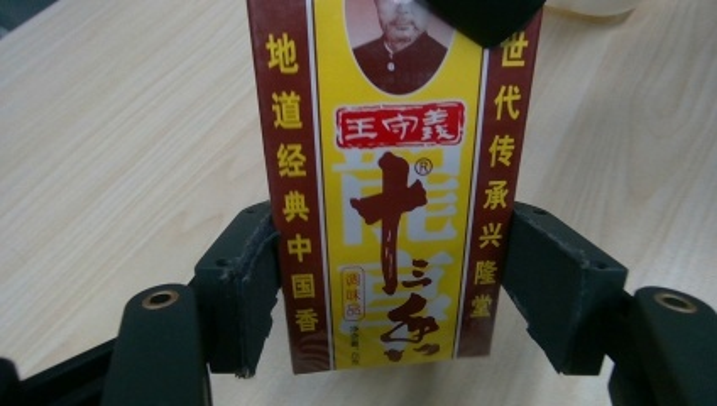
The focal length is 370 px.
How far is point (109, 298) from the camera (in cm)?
17.9
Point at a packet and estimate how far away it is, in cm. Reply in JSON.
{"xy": [394, 105], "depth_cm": 7.4}
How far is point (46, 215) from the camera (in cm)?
21.6
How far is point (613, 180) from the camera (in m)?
0.163
